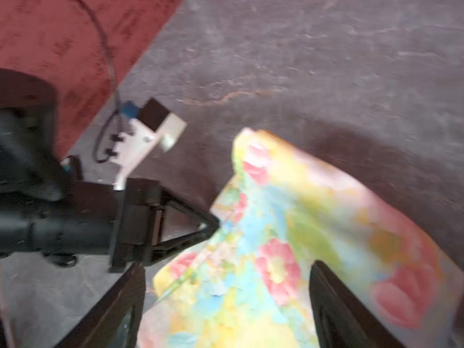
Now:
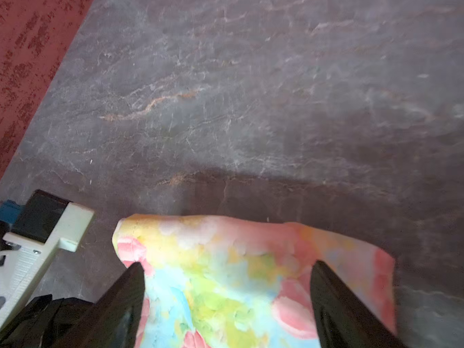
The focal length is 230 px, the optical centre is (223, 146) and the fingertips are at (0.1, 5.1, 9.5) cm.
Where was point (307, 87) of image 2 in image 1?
[383, 103]
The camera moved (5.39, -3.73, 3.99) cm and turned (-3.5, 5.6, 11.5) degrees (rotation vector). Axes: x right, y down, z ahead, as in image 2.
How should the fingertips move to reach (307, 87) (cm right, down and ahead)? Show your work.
Same point in image 1: (383, 103)
Lens distortion: small
Without the rotation = (383, 103) rotated by (3.5, -5.6, -11.5) degrees = (342, 64)
Parallax in x = 342 - 307 = 35 px
Pixels from centre = 342 - 223 = 119 px
Depth = (focal length * move right - pixels from centre * move ahead) / parallax = (230 * 5.39 - 119 * 3.99) / 35 = (1239.7 - 474.81) / 35 = 764.89 / 35 = 21.9 cm
Right of the camera: about 8.0 cm
Down from the camera: about -5.2 cm
Offset = (right, down, depth) - fingertips = (8.0, -5.2, 21.9) - (0.1, 5.1, 9.5) = (7.9, -10.3, 12.4) cm
Between the fingers? no
